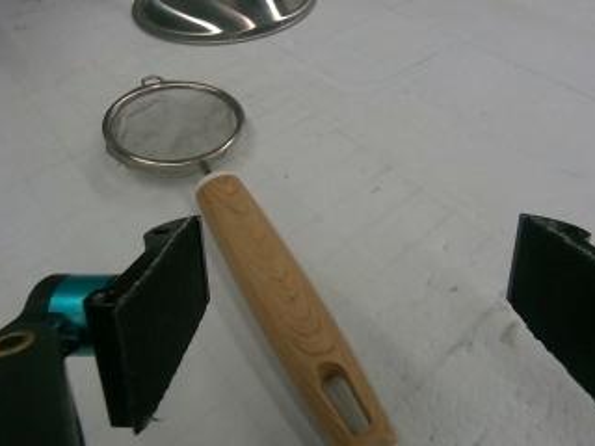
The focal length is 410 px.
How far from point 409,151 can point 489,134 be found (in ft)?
0.153

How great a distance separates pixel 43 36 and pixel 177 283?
0.318 metres

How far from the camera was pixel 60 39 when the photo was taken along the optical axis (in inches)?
12.01

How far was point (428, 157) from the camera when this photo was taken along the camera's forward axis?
20.5 centimetres

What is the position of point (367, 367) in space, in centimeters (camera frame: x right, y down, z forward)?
(2.5, 5.0, 14.0)

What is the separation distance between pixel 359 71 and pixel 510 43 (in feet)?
0.364

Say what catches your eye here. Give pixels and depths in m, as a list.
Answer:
- handle (281, 298): 0.140 m
- strainer bowl (173, 121): 0.230 m

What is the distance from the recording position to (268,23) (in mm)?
296

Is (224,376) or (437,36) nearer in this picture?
(224,376)

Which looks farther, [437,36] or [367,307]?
[437,36]

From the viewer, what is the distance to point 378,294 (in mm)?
158

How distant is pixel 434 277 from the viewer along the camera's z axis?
0.526 feet

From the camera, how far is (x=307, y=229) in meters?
0.180

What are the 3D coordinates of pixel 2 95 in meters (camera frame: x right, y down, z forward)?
(-0.185, -0.080, 0.262)

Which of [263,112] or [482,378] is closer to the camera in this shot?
[482,378]

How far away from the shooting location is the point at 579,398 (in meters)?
0.128

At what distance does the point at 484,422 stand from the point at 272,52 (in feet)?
0.814

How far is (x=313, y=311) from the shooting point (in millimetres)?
137
